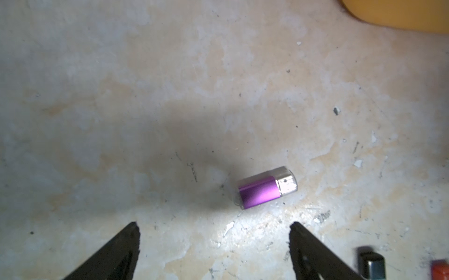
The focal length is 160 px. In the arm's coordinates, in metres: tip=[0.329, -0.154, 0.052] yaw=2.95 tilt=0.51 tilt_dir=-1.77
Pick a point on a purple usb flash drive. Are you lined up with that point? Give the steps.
Purple usb flash drive: pixel (276, 185)
Where the gripper would land: (219, 204)
Gap right in the image ≈ 0.047 m
Gap up in the image ≈ 0.017 m
Image right, in the arm's axes = (cos(yaw), sin(yaw)) = (cos(2.95), sin(2.95)) = (-0.982, 0.190)
Image up, in the arm's axes = (-sin(yaw), cos(yaw)) = (-0.190, -0.982)
Move = gap right * image right + gap up * image up = 0.047 * (-0.982, 0.190) + 0.017 * (-0.190, -0.982) = (-0.049, -0.008) m
Target = tip + move = (0.329, -0.154) + (-0.049, -0.008) = (0.280, -0.162) m
Length of the move = sqrt((-0.049)^2 + (-0.008)^2) = 0.050 m
Lined up (within 0.02 m)? 0.050 >= 0.02, so no
